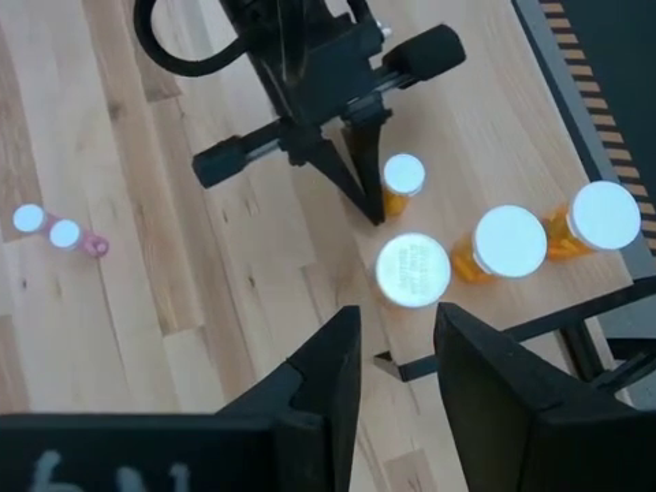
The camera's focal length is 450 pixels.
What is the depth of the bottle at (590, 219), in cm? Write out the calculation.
True size ≈ 4.2 cm
Endpoints: (584, 186), (597, 251)
Apparent size = √((597 − 584)² + (251 − 186)²) = 66 px
Distance from the camera = focal length × true size ÷ apparent size = 450 × 4.2 ÷ 66 = 28.6 cm
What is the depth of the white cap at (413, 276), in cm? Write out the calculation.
True size ≈ 4.5 cm
Endpoints: (413, 234), (413, 308)
Apparent size = 308 − 234 = 74 px
Distance from the camera = focal length × true size ÷ apparent size = 450 × 4.5 ÷ 74 = 27.4 cm
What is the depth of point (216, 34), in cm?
52.5
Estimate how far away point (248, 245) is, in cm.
47.8
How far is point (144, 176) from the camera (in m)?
0.49
